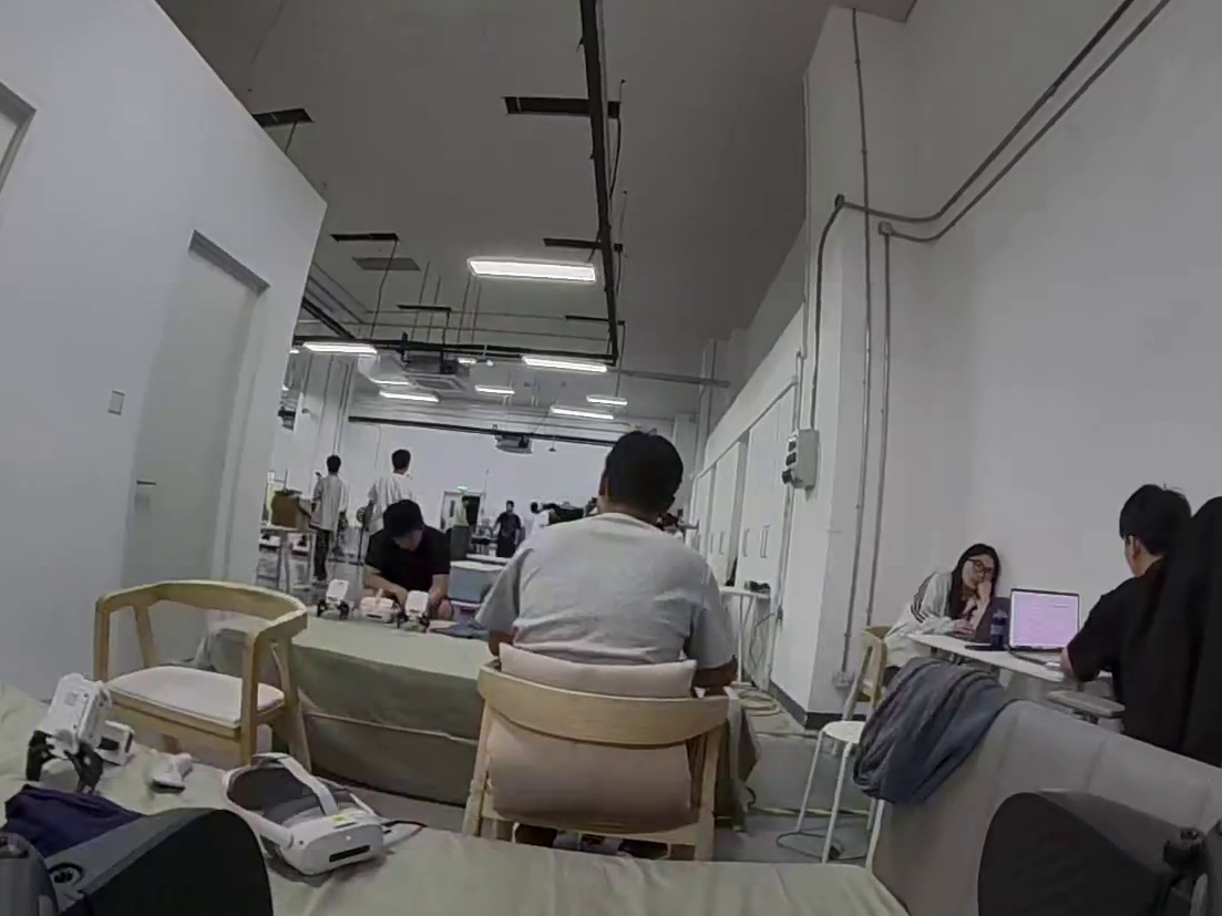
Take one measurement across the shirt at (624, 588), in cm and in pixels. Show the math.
Actual size ≈ 50.8 cm
Edge pixels: (495, 583), (719, 592)
Size in pixels = √((719 - 495)² + (592 - 583)²) = 224 px
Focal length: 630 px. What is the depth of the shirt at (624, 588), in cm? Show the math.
Distance = focal length × actual size / size in pixels = 630 × 50.8 / 224 = 142.9 cm
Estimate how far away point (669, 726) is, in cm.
114.7
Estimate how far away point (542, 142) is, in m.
6.307
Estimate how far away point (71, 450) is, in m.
2.000
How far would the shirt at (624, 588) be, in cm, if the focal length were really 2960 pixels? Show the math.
Distance = focal length × actual size / size in pixels = 2960 × 50.8 / 224 = 671.3 cm
